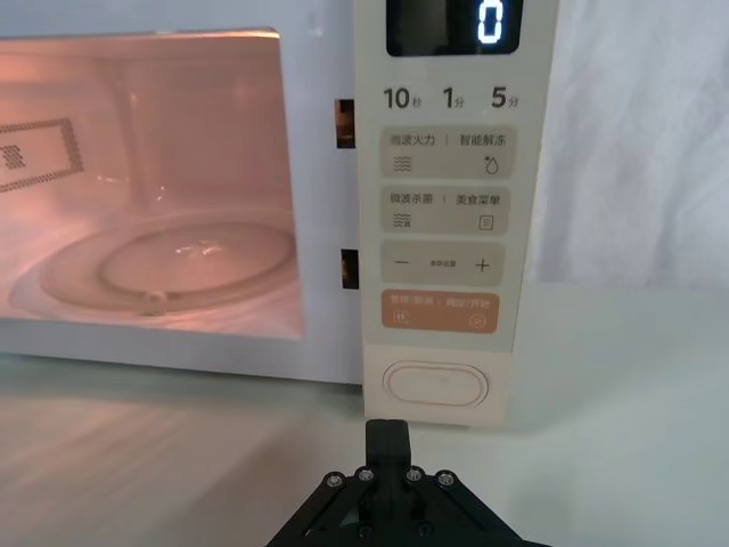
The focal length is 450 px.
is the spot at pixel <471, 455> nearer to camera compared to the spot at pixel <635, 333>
yes
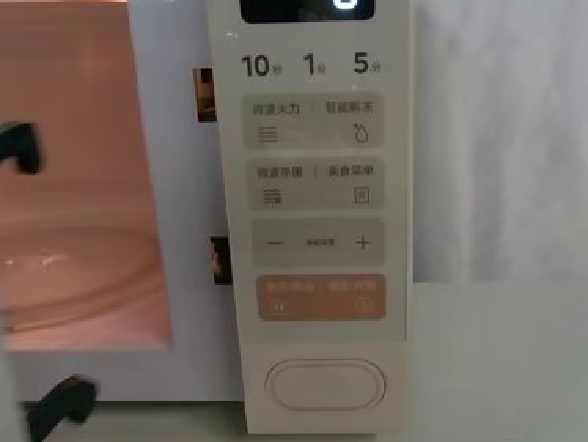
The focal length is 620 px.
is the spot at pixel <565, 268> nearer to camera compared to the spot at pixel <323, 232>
no
